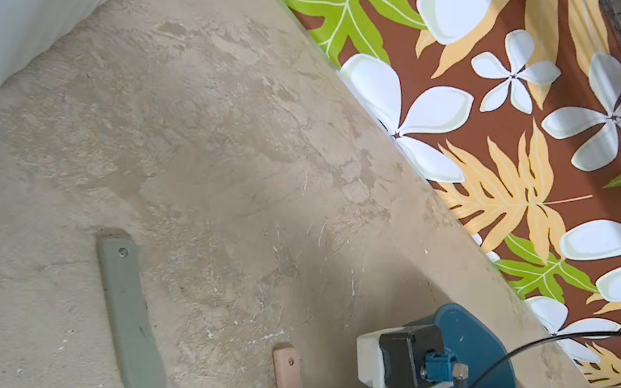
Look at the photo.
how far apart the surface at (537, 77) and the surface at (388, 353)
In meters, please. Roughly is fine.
About 0.40 m apart.
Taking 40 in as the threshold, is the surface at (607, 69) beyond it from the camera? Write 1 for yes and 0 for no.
0
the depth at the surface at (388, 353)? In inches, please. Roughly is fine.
Looks like 9 in.
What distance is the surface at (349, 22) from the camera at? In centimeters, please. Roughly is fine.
Its depth is about 54 cm.
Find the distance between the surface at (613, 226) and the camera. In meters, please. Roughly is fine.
Approximately 0.57 m.
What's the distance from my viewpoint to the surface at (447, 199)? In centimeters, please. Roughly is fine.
Roughly 65 cm.
